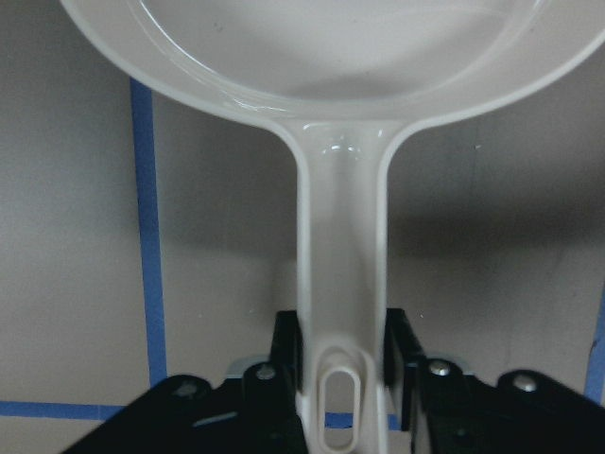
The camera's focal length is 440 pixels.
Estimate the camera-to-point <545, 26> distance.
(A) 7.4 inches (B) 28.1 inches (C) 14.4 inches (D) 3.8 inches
A
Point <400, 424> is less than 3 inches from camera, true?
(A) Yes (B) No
B
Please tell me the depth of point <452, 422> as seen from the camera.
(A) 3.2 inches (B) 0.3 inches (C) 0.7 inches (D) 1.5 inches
A
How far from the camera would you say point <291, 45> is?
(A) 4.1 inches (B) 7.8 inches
B
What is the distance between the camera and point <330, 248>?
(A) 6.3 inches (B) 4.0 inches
A
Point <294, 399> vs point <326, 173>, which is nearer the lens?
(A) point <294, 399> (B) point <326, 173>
A
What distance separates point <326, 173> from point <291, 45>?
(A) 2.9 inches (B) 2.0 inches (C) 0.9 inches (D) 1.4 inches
A
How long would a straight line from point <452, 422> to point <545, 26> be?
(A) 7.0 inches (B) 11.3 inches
A
